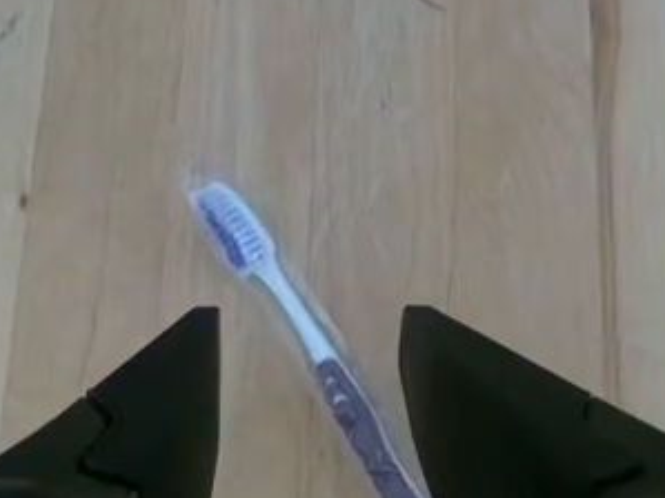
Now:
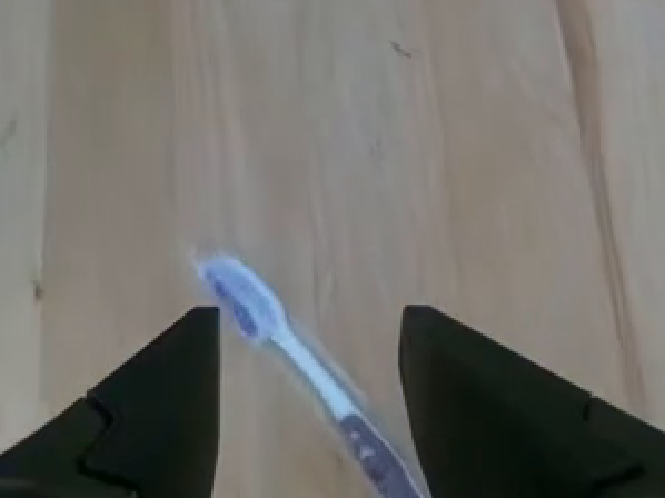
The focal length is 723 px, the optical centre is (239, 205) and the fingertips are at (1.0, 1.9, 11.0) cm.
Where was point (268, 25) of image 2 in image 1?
out of view
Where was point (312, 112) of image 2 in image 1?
[326, 50]
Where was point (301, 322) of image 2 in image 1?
[290, 261]
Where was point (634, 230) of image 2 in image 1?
[634, 212]
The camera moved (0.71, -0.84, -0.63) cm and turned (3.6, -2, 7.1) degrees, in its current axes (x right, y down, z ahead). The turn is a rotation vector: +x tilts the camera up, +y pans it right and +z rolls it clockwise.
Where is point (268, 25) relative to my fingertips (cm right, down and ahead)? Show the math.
In image 1: out of view, so can't triangulate
Depth ≈ 26.9 cm
Right of the camera = (x - centre x) × depth / focal length = (268 - 239) × 26.9 / 723 = 1.1 cm
Down from the camera = (y - centre y) × depth / focal length = (25 - 205) × 26.9 / 723 = -6.7 cm
Offset = (right, down, depth) - fingertips = (1.1, -6.7, 26.9) - (1.0, 1.9, 11.0) = (0.1, -8.6, 15.9) cm
Between the fingers? no
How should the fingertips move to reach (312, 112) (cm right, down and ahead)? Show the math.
In image 1: (326, 50)
Lens distortion: small
Corrected for the turn = (326, 50) rotated by (-3.6, 2, -7.1) degrees = (334, 85)
Shift in y = 85 - 112 = -27 px
Pixels from centre = 85 - 205 = -120 px
Depth = (focal length × move down - pixels from centre × move ahead) / shift = (723 × (-0.84) - (-120) × (-0.63)) / (-27) = (-607.32 - 75.6) / (-27) = -682.92 / (-27) = 25.3 cm
Right of the camera = (x - centre x) × depth / focal length = (312 - 239) × 25.3 / 723 = 2.6 cm
Down from the camera = (y - centre y) × depth / focal length = (112 - 205) × 25.3 / 723 = -3.3 cm
Offset = (right, down, depth) - fingertips = (2.6, -3.3, 25.3) - (1.0, 1.9, 11.0) = (1.6, -5.2, 14.3) cm
Between the fingers? no
